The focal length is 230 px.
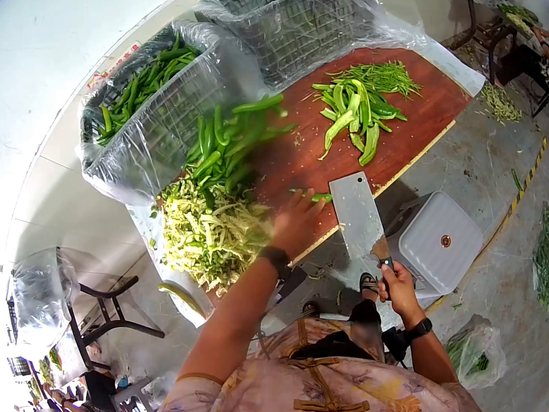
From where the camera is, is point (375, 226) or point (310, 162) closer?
point (375, 226)

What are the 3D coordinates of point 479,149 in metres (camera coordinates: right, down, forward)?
(1.391, -0.417, 1.094)

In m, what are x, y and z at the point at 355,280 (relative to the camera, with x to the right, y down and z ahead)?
(0.423, 0.387, 1.129)

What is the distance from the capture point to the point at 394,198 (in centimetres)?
113.6

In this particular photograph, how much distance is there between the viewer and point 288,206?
0.490 metres

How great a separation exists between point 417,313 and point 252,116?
610 mm

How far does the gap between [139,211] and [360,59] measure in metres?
0.855

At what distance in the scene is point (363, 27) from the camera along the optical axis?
1.743 feet

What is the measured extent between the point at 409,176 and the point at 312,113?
888 millimetres

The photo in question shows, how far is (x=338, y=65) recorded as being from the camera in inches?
23.85

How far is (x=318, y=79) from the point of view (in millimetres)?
612

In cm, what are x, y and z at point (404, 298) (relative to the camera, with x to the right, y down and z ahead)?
(24.1, 16.8, 36.0)

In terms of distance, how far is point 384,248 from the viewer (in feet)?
1.437

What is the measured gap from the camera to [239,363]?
0.241 meters

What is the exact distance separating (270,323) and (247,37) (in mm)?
1234

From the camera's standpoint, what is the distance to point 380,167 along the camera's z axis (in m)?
0.512

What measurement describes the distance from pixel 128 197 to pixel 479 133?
1992 millimetres

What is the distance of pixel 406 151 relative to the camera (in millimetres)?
505

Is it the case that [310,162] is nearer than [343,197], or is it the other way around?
[343,197]

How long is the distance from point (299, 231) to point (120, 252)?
1.490m
